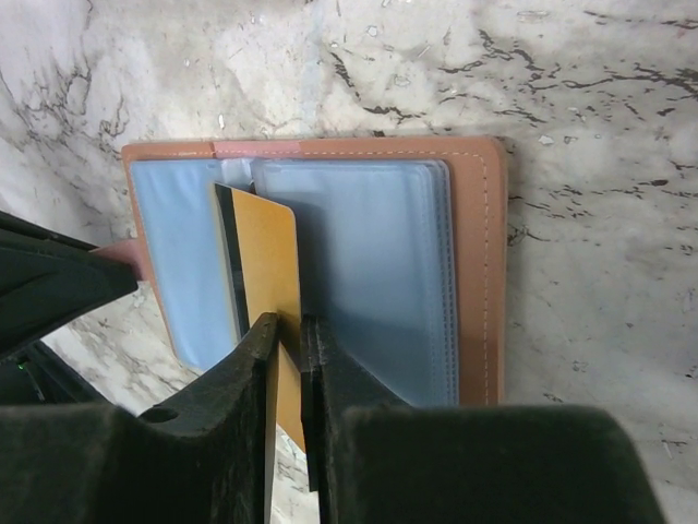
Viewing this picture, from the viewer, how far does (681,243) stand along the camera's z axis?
3.81 inches

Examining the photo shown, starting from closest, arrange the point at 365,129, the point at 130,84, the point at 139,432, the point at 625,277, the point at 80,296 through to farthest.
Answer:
1. the point at 139,432
2. the point at 625,277
3. the point at 365,129
4. the point at 130,84
5. the point at 80,296

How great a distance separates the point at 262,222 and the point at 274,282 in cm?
1.9

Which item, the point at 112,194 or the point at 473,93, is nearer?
the point at 473,93

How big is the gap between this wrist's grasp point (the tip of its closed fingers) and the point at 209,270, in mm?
46

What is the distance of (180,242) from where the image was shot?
181 millimetres

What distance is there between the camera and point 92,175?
22.2 cm

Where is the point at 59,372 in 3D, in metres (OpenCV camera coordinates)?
(-0.226, 0.086, 0.351)

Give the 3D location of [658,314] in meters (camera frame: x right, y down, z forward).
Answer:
(0.065, 0.011, 0.103)

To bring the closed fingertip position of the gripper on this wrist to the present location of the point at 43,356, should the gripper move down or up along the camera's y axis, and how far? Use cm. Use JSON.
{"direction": "down", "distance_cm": 5.7}

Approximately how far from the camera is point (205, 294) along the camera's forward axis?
7.18 inches

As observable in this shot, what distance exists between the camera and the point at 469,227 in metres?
0.112

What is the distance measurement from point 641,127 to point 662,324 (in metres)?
0.041

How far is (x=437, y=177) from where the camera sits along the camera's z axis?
0.108m

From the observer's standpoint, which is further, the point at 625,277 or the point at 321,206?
the point at 321,206

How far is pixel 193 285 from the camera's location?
186mm

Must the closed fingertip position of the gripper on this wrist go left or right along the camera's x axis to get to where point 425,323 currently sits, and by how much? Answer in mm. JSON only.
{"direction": "right", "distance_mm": 37}

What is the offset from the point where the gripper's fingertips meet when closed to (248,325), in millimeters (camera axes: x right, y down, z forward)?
(-19, 4, 20)

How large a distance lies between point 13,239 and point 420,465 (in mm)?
210

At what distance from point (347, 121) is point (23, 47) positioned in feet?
0.633

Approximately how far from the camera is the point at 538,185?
0.108m

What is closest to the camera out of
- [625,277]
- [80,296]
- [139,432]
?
[139,432]

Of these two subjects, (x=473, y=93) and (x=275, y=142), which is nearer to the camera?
(x=473, y=93)

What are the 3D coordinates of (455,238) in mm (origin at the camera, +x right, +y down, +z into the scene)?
(25, -6, 114)

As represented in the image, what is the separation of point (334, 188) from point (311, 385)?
2.16 inches

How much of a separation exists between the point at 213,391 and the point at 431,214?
6.2cm

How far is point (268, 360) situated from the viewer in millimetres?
106
